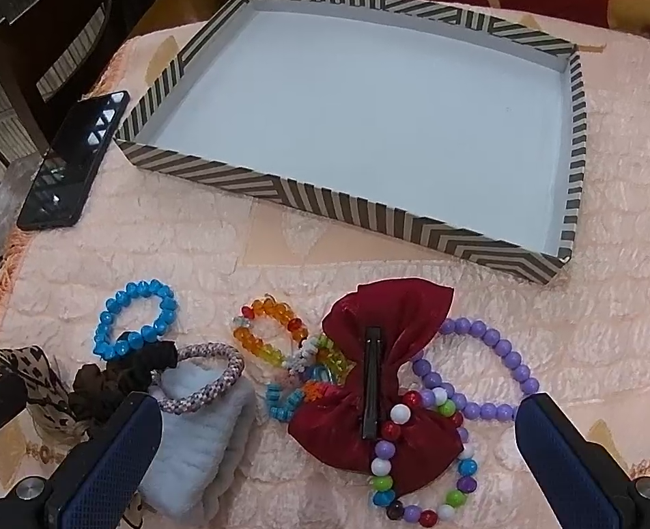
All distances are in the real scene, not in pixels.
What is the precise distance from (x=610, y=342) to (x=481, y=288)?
9.0 centimetres

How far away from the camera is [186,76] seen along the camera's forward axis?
1.105 ft

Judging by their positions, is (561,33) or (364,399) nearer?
(364,399)

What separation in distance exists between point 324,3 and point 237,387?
13.98 inches

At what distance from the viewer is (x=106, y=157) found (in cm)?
33.2

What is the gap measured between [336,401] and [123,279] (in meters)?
0.170

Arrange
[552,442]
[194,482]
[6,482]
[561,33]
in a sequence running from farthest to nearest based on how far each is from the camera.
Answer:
1. [561,33]
2. [6,482]
3. [194,482]
4. [552,442]

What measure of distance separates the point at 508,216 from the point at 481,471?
158mm

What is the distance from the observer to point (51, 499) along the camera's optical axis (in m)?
0.061

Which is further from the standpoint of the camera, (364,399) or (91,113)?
(91,113)

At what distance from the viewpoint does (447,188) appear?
271 millimetres

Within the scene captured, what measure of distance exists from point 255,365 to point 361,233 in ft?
0.339

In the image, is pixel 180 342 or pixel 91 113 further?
pixel 91 113

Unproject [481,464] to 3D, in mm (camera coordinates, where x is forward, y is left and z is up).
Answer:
(190, -81, -103)

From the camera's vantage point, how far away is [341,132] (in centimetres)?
30.4

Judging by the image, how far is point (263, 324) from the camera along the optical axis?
9.51 inches

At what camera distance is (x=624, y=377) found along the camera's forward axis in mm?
198

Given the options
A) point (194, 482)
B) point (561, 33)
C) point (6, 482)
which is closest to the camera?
point (194, 482)

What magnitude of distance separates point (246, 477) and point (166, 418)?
0.174 feet

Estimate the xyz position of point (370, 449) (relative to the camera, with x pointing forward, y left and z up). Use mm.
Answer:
(184, -21, -87)

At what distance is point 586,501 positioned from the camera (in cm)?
6.3

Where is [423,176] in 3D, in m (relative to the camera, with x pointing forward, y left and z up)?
(0.277, -0.067, 0.060)

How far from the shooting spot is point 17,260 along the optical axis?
0.289 meters
